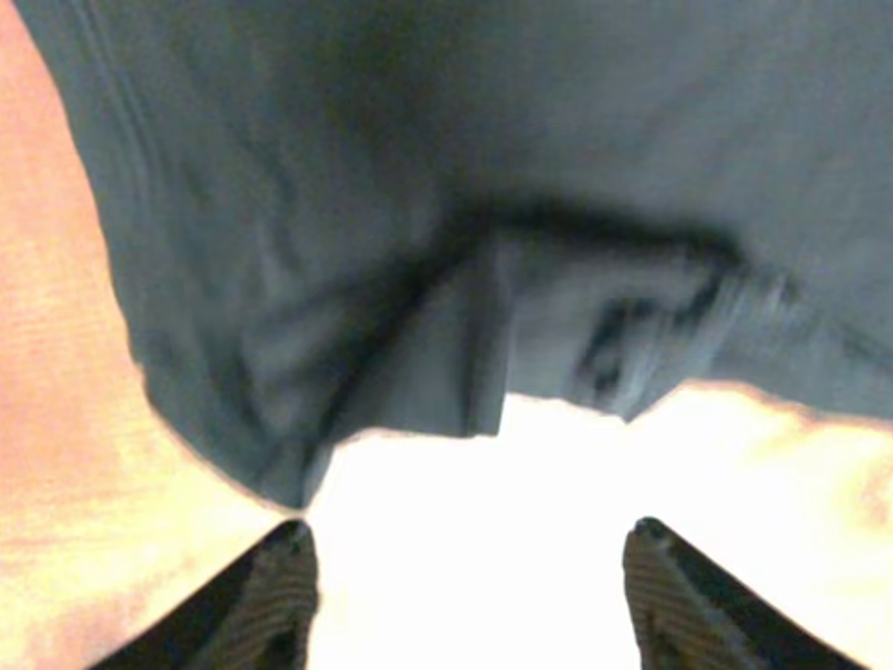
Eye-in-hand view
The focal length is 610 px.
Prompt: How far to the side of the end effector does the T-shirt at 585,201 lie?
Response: 1.6 in right

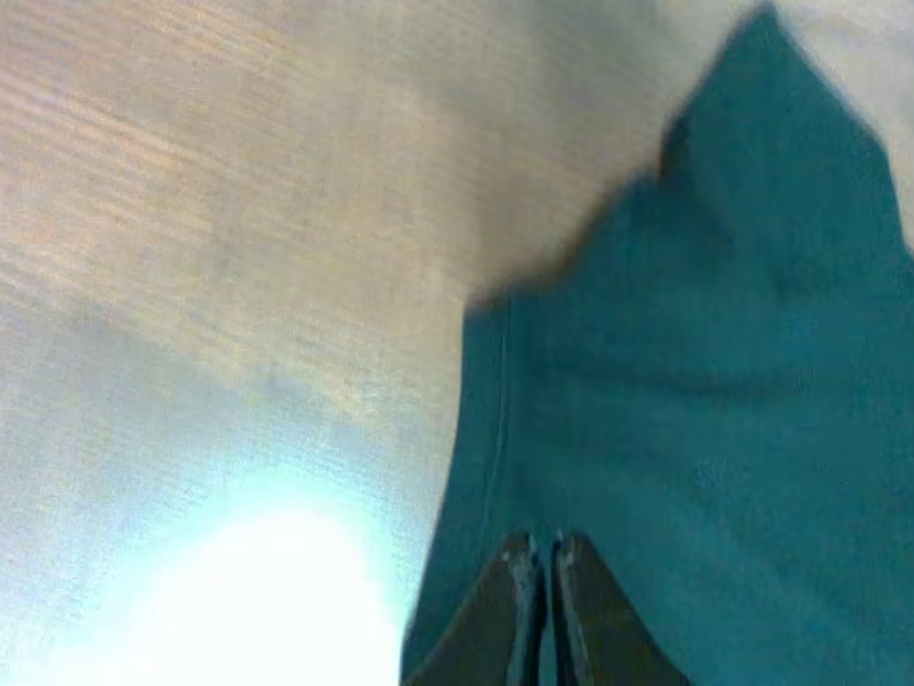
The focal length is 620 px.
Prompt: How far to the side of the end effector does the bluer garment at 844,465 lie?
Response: 5.9 in right

